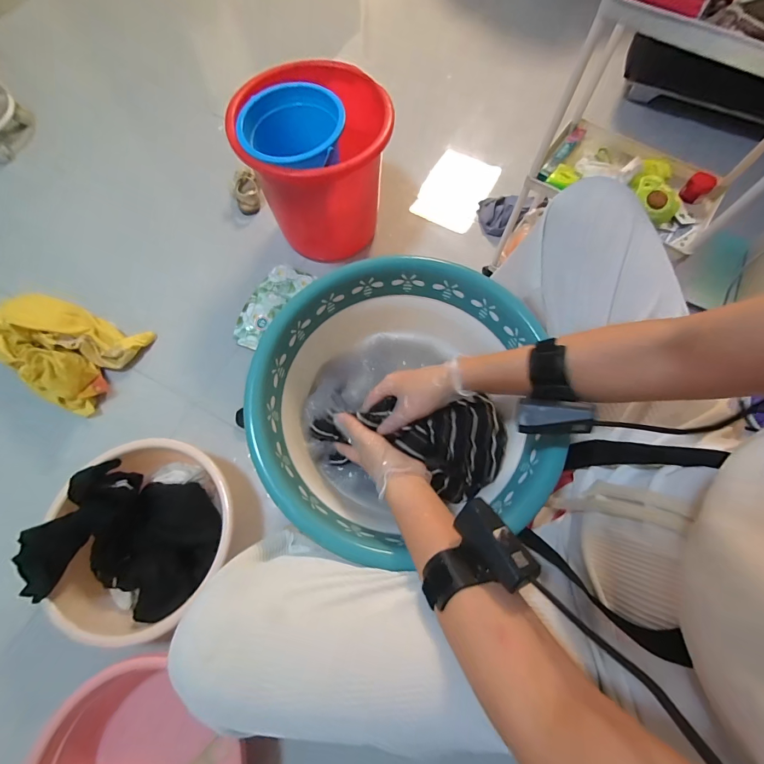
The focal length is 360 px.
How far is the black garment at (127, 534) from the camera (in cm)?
63.0
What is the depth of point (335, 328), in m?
0.410
